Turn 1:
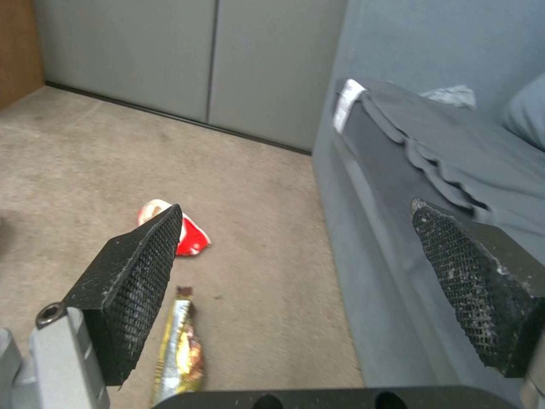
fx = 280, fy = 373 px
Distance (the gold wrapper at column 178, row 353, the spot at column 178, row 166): 0.527 m
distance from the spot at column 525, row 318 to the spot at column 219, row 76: 1.052 m
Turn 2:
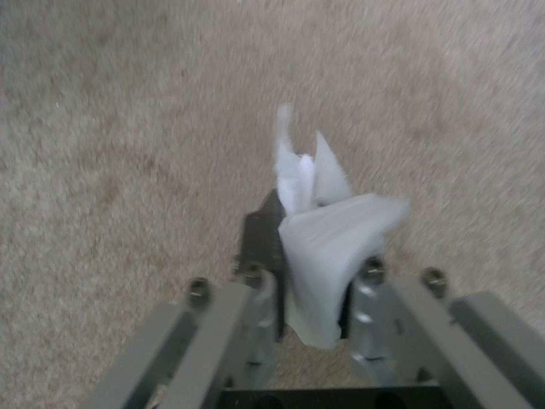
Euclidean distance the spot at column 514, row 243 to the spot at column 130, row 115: 0.279 m
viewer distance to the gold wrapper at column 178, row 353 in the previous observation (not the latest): 0.436 m
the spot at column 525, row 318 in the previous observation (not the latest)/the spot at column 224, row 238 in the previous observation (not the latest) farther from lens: the spot at column 224, row 238 in the previous observation (not the latest)
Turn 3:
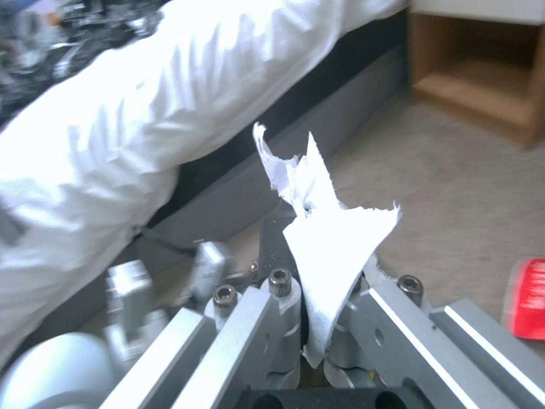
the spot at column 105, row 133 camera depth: 0.661 m
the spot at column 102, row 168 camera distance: 0.675 m
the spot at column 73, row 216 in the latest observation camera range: 0.693 m
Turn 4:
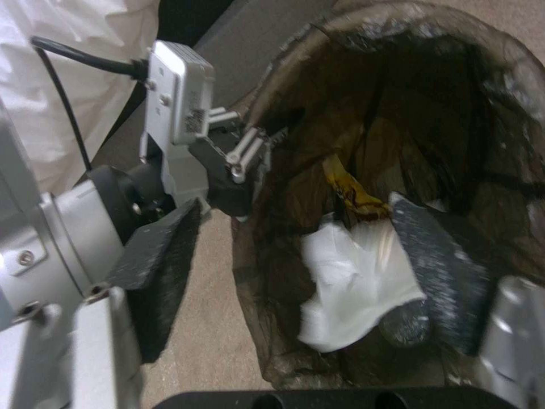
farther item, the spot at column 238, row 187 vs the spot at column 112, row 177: the spot at column 238, row 187
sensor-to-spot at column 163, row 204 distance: 0.237 m
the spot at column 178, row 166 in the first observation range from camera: 0.867 m
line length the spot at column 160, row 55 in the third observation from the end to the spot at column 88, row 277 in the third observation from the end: 0.117 m
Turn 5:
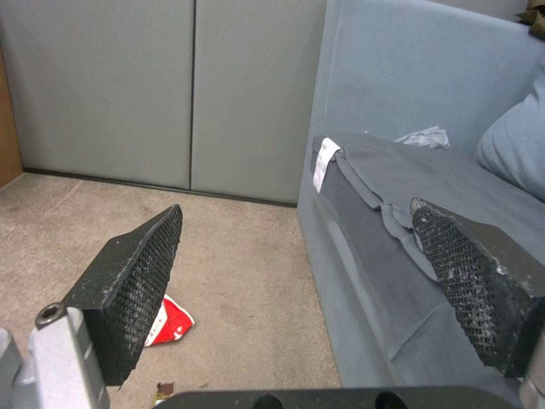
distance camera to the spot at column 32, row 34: 0.849 m
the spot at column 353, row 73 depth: 0.763 m
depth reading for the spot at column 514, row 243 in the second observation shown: 0.200 m
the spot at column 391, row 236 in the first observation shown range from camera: 0.395 m
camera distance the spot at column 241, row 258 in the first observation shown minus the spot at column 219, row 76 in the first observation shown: -0.354 m
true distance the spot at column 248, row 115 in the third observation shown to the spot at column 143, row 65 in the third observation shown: 0.272 m
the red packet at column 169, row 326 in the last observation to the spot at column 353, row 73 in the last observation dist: 0.668 m
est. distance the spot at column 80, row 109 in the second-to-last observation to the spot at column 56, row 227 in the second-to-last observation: 0.502 m
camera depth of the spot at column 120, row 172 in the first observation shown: 0.780 m
